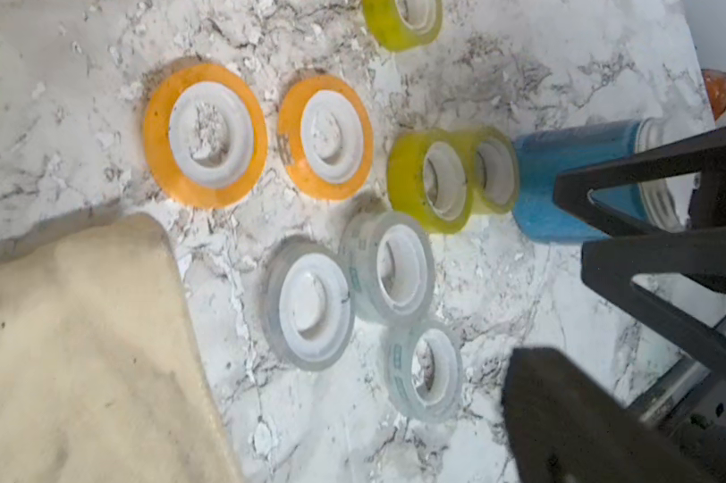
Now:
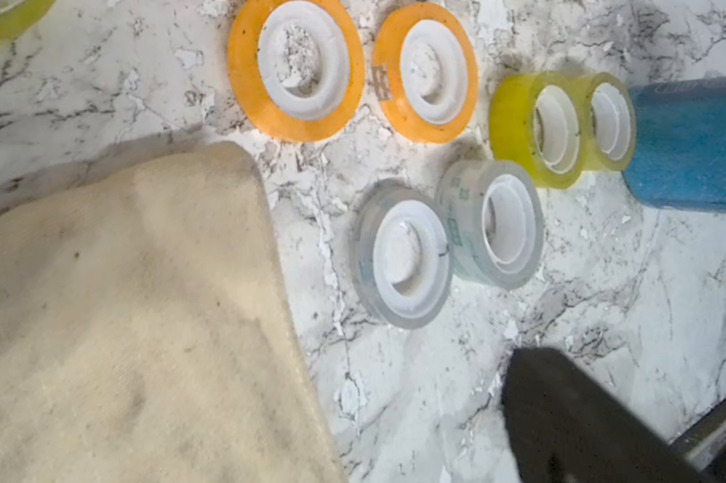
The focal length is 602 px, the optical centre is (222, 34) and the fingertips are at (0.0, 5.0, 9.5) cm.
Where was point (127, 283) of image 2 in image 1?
[50, 348]
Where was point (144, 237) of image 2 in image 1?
[65, 305]
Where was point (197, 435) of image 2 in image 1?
out of view
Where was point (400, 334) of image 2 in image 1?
[309, 376]
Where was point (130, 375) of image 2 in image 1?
[54, 432]
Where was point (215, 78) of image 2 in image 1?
[132, 155]
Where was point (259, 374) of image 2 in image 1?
[174, 423]
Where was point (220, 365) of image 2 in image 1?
[138, 417]
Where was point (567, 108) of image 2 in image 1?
[454, 161]
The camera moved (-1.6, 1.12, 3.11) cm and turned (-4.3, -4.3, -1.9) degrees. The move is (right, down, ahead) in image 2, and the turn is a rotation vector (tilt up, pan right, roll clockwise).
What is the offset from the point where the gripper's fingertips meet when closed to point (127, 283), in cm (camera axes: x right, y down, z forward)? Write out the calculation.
Match in image 1: (50, 348)
Lens distortion: small
Without the rotation = (50, 348) rotated by (4.3, 4.3, 1.9) degrees = (94, 283)
Parallax in x = 94 - 127 = -33 px
Pixels from centre = 94 - 222 = -128 px
Depth = (focal length · move right - pixels from centre · move ahead) / parallax = (602 · (-1.6) - (-128) · 3.11) / (-33) = (-963.2 - (-398.08)) / (-33) = -565.12 / (-33) = 17.1 cm
Right of the camera ≈ -2.7 cm
Down from the camera ≈ 6.6 cm
From the fingertips = (right, down, depth) - fingertips = (-2.7, 6.6, 17.1) - (0.0, 5.0, 9.5) = (-2.7, 1.6, 7.6) cm
Is that point where the fingertips would close? no
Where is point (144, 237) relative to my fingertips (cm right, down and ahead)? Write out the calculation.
Match in image 1: (65, 305)
Lens distortion: small
Without the rotation = (65, 305) rotated by (4.3, 4.3, 1.9) degrees = (109, 244)
Parallax in x = 109 - 144 = -35 px
Pixels from centre = 109 - 222 = -113 px
Depth = (focal length · move right - pixels from centre · move ahead) / parallax = (602 · (-1.6) - (-113) · 3.11) / (-35) = (-963.2 - (-351.43)) / (-35) = -611.77 / (-35) = 17.5 cm
Right of the camera ≈ -2.3 cm
Down from the camera ≈ 5.5 cm
From the fingertips = (right, down, depth) - fingertips = (-2.3, 5.5, 17.5) - (0.0, 5.0, 9.5) = (-2.3, 0.5, 8.0) cm
Is that point where the fingertips would close? no
